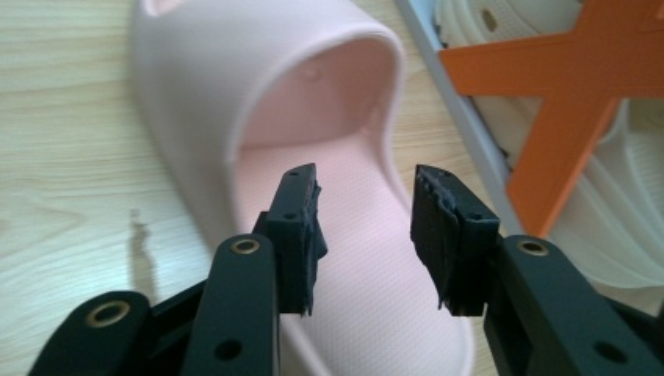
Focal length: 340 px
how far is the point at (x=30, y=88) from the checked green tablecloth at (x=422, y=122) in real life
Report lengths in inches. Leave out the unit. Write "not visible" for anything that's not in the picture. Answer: not visible
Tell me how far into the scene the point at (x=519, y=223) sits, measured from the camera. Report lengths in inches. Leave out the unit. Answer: 8.1
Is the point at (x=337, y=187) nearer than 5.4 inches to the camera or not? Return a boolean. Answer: false
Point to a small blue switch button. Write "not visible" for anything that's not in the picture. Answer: not visible
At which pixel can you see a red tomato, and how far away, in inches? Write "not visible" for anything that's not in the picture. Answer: not visible
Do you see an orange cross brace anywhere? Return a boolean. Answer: true
